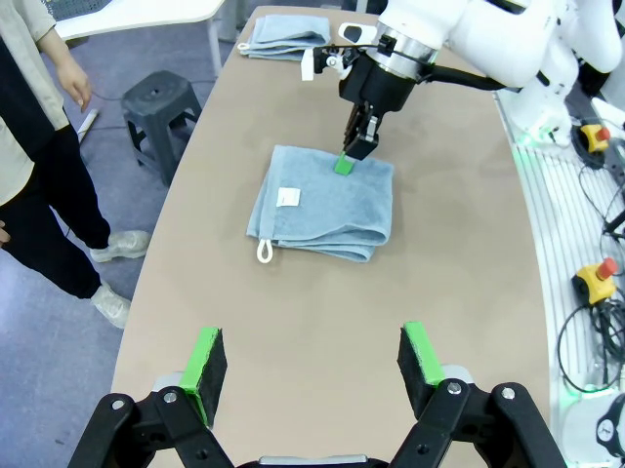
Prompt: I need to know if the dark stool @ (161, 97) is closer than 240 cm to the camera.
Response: yes

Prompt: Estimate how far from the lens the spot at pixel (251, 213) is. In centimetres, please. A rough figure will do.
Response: 51 cm

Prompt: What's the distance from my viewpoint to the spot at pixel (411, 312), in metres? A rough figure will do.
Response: 0.45 m

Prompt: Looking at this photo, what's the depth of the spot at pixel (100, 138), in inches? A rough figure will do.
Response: 69 in

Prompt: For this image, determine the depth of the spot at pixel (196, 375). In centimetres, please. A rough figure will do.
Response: 10 cm

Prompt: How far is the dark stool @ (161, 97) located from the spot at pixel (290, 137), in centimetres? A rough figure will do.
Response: 98 cm

